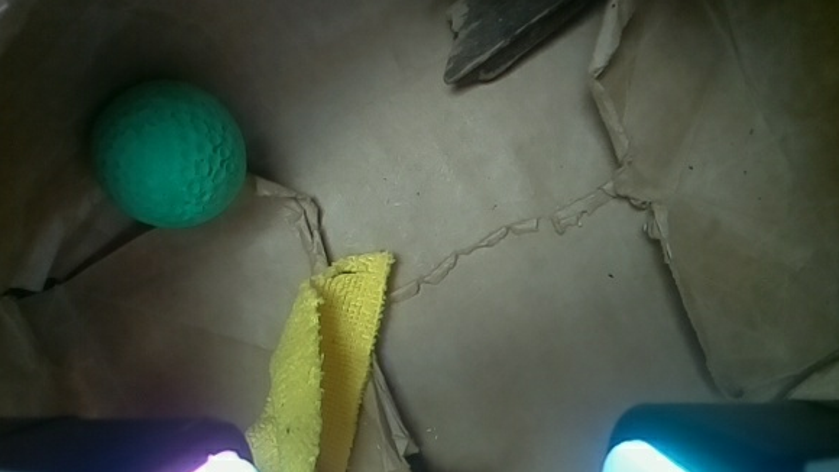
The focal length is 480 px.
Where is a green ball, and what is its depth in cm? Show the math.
Pixel: (169, 154)
Edge pixels: (120, 92), (217, 214)
Size in pixels = sqrt((217 - 120)^2 + (214 - 92)^2) = 156 px
Real size: about 3.9 cm
Depth = focal length * real size / size in pixels = 480 * 3.9 / 156 = 12.0 cm
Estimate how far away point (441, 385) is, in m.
0.16
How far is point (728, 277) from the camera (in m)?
0.15
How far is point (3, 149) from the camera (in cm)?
10.5
